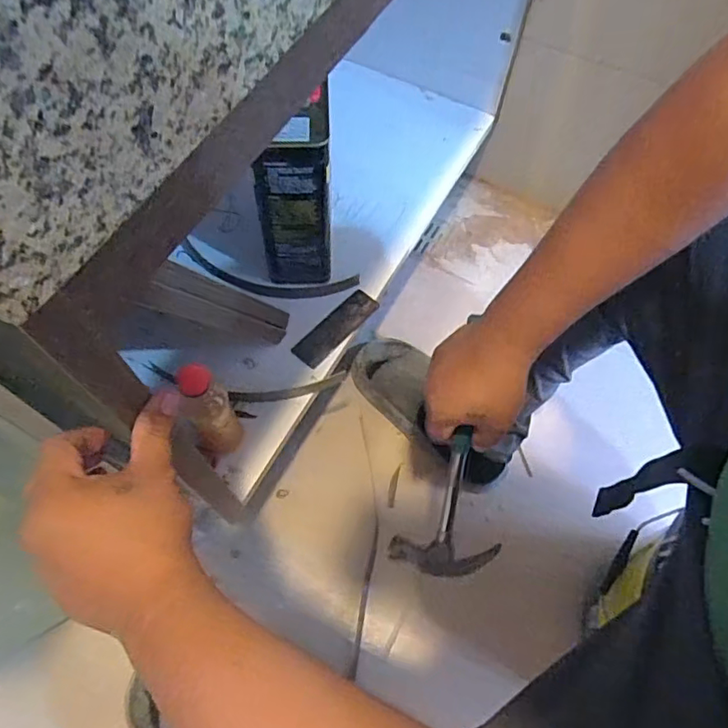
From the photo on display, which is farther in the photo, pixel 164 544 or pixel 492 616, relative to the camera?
pixel 492 616

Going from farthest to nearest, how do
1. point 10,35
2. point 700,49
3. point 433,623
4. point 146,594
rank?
point 700,49 > point 433,623 > point 146,594 > point 10,35

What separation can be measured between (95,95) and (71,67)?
1.2 centimetres

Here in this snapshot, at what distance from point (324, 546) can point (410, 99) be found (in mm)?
756

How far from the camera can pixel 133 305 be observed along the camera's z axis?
0.728 m

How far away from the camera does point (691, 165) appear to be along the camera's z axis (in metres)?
0.350

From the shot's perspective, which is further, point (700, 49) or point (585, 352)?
point (700, 49)

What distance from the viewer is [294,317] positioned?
0.753m

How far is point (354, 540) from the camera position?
79.6 centimetres

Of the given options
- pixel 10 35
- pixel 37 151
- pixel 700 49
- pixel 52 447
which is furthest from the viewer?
pixel 700 49

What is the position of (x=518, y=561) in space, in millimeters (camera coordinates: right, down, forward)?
(221, 283, 795)

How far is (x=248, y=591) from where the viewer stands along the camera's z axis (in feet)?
2.451

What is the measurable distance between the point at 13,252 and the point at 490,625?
0.755m

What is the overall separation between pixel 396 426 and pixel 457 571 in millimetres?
360

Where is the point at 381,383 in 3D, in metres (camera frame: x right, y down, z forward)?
(0.026, 0.031, 0.836)

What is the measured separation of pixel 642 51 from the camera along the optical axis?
0.837 meters

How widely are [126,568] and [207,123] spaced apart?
0.710 feet

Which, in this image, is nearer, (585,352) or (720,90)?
(720,90)

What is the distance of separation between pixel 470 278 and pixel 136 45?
874mm

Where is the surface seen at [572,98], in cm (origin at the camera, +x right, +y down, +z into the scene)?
(34.6, -44.0, 92.9)

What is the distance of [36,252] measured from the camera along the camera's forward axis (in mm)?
180

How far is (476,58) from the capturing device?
2.919 ft

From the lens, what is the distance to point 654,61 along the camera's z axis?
33.24 inches
